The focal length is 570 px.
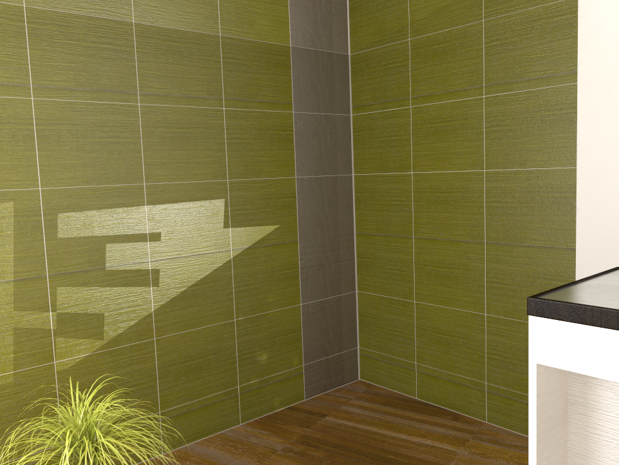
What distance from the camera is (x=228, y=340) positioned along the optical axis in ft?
11.2

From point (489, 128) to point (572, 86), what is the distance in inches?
19.4

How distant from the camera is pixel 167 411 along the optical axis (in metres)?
3.18

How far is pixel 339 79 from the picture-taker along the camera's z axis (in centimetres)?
390

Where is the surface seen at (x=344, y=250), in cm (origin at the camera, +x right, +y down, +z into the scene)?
(25, 13, 403)

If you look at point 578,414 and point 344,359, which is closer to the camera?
point 578,414

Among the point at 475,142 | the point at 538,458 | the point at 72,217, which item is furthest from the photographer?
the point at 475,142

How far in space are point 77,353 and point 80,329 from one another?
122 millimetres

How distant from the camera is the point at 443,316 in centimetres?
358

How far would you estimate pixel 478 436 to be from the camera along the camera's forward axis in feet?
10.6

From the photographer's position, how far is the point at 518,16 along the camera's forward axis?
9.91ft

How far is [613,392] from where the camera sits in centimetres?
173

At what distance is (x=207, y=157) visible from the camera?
3.26 m

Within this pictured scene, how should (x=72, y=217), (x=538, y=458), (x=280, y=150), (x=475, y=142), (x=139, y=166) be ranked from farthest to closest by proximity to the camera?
(x=280, y=150), (x=475, y=142), (x=139, y=166), (x=72, y=217), (x=538, y=458)

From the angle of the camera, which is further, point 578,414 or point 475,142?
point 475,142

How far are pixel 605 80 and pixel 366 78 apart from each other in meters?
1.56

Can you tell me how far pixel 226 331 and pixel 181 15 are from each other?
1.80m

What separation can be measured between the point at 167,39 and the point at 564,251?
7.78ft

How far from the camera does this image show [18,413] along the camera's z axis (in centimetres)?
267

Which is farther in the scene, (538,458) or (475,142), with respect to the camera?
(475,142)

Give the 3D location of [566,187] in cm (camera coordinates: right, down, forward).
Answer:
(131, -23, 292)

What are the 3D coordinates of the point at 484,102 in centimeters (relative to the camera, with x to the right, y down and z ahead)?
(99, -73, 322)

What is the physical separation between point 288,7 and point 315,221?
1.37m
